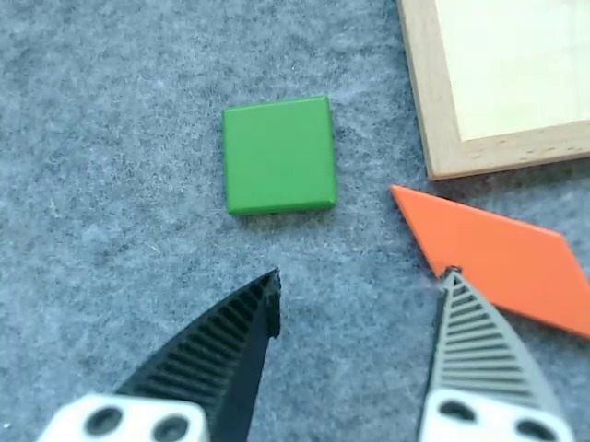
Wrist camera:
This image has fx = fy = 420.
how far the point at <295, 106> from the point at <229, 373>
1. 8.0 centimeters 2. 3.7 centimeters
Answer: 1
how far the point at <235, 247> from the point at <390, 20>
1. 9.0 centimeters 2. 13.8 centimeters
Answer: 1
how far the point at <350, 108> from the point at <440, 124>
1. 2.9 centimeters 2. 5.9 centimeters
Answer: 1
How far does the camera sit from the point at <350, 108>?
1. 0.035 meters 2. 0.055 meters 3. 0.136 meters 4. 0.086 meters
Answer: 3
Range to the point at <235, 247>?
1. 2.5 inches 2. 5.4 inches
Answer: 2
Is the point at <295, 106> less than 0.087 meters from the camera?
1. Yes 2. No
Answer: 2
